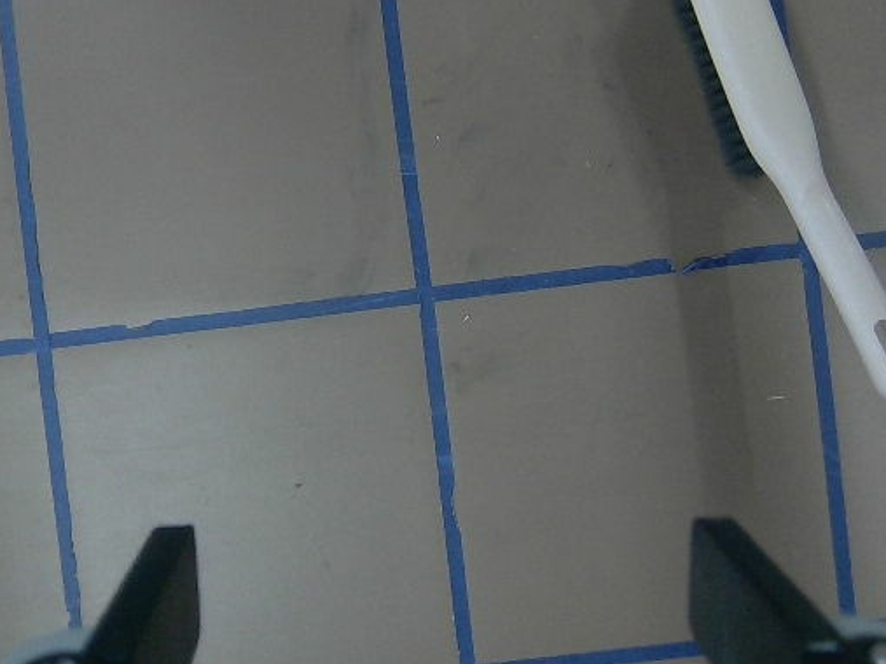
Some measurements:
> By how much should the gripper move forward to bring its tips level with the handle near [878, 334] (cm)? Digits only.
25.9
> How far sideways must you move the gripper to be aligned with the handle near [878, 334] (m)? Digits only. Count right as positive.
+0.243
